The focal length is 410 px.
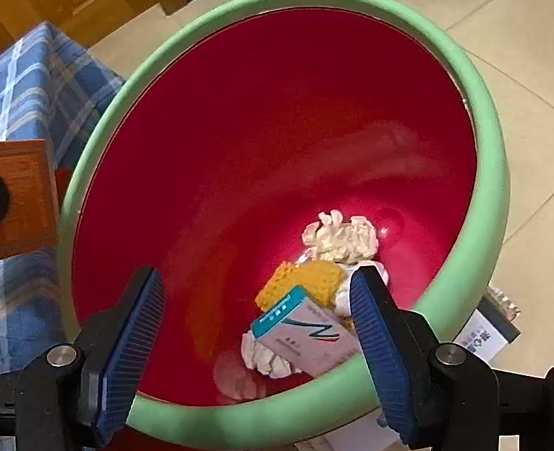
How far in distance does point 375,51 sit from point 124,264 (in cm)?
20.6

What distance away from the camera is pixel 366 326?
100 millimetres

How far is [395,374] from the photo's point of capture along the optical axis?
0.079 meters

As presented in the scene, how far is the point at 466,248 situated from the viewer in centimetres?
11.8

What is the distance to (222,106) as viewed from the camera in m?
0.286

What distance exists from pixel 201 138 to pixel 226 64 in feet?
0.197

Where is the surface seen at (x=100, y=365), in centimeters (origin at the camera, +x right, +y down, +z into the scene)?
(-3.6, 3.0, 7.7)

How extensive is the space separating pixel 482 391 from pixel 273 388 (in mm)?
282

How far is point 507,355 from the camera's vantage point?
21.38 inches

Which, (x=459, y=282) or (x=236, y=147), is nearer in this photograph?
(x=459, y=282)

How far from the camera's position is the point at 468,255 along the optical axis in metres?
0.118

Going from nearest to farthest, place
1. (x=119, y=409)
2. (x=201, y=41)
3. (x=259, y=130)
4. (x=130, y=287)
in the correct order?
(x=119, y=409)
(x=130, y=287)
(x=201, y=41)
(x=259, y=130)

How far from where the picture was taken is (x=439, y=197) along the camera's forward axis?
0.303 m

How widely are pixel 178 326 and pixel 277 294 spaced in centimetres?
9.4

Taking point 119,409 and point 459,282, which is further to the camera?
point 459,282

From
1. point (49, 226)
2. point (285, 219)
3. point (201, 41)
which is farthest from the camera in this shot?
point (285, 219)

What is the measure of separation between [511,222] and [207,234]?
550 mm

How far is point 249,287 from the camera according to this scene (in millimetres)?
382

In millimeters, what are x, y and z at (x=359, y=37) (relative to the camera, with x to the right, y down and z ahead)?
(49, -106, 216)

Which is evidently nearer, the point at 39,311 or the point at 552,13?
the point at 39,311

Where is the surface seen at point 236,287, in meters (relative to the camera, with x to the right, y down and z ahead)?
(-0.036, 0.057, 0.373)

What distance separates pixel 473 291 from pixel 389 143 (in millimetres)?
201

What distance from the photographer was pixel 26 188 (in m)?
0.131
